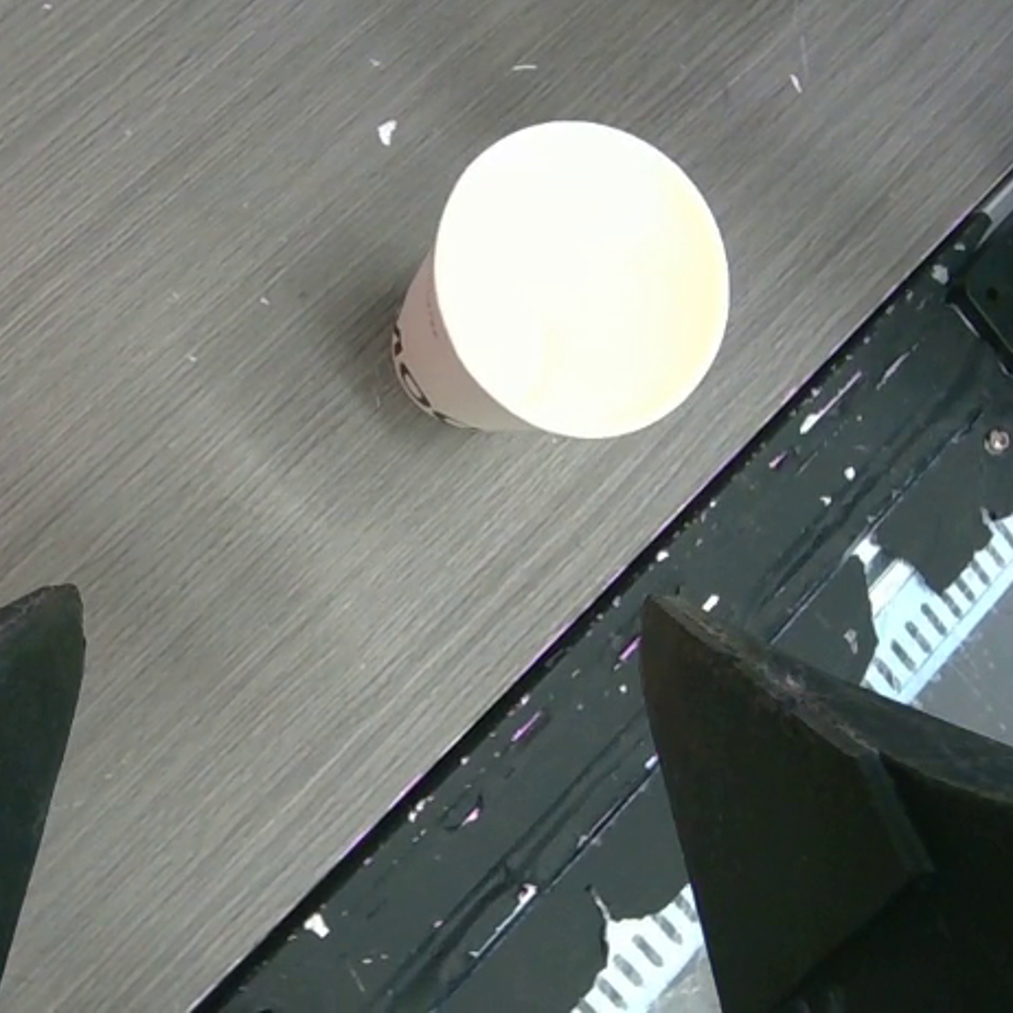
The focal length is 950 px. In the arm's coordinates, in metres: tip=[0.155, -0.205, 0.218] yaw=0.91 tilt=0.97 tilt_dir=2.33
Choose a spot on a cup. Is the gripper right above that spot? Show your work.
Cup: at (564, 310)
Where the gripper would land: (247, 585)
Error right in the picture ≈ 0.077 m
Error up in the picture ≈ 0.077 m
Picture right, in the arm's axes = (cos(yaw), sin(yaw)) = (cos(0.91), sin(0.91)) = (0.614, 0.790)
Picture up, in the arm's axes = (-sin(yaw), cos(yaw)) = (-0.790, 0.614)
Move = error right × picture right + error up × picture up = 0.077 × (0.614, 0.790) + 0.077 × (-0.790, 0.614) = (-0.014, 0.108) m
Target = tip + move = (0.155, -0.205) + (-0.014, 0.108) = (0.141, -0.097) m
Length of the move = √((-0.014)² + 0.108²) = 0.109 m
Lined up (within 0.02 m)? 0.109 ≥ 0.02, so no
